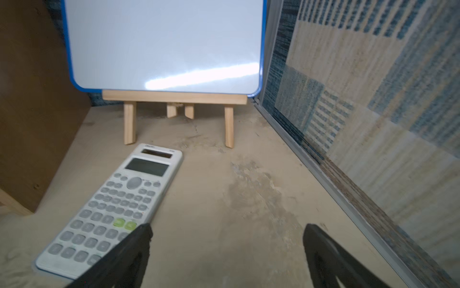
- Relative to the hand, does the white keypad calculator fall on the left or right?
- left
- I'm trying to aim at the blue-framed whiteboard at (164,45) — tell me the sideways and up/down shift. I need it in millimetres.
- left by 99mm / up by 102mm
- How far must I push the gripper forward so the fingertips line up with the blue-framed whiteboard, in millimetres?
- 219mm
